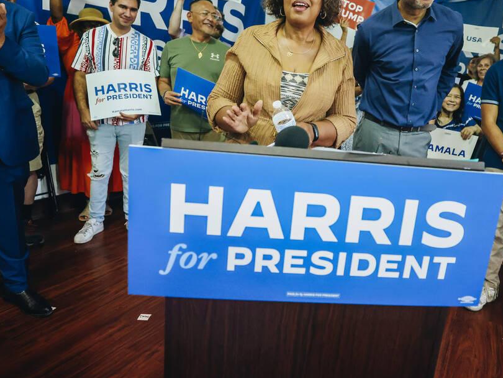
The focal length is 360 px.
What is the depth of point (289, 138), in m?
0.84
